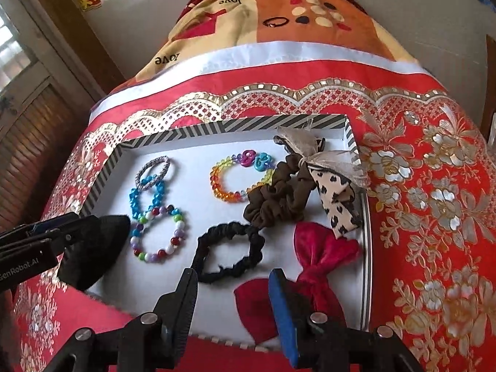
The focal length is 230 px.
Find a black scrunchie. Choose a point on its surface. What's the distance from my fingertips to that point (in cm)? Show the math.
Where the fingertips would meet: at (231, 280), depth: about 12.9 cm
Black scrunchie: at (226, 230), depth: about 19.9 cm
Ahead = object depth - fingertip depth = 19.9 - 12.9 = 7.0 cm
Right of the fingertips: about -0.4 cm
Down from the fingertips: about -2.6 cm
Distance = sqrt(ahead^2 + right^2 + down^2) = sqrt(7.0^2 + (-0.4)^2 + (-2.6)^2) = 7.5 cm
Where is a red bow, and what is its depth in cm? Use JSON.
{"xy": [319, 253], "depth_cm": 16.3}
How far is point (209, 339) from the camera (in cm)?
14.1
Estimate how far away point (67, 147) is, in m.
0.552
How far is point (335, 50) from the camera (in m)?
0.238
